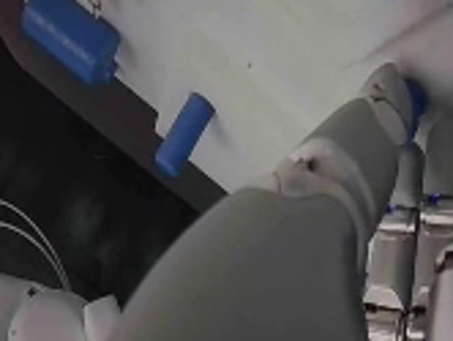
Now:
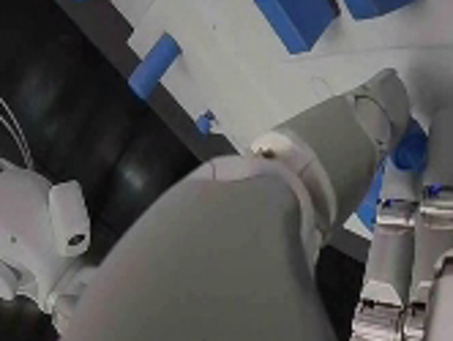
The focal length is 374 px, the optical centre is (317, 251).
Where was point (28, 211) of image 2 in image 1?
[62, 335]
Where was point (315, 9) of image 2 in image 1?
out of view
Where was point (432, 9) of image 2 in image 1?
out of view
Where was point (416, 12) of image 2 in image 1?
out of view
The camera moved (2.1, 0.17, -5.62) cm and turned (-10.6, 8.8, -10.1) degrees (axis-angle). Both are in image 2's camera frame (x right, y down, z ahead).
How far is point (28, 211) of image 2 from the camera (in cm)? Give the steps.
Match in image 1: (62, 335)
Lens distortion: too large to triangulate
Estimated depth ≈ 28.3 cm
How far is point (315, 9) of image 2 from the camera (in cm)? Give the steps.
Match in image 1: out of view, so can't triangulate
Estimated depth ≈ 10.7 cm
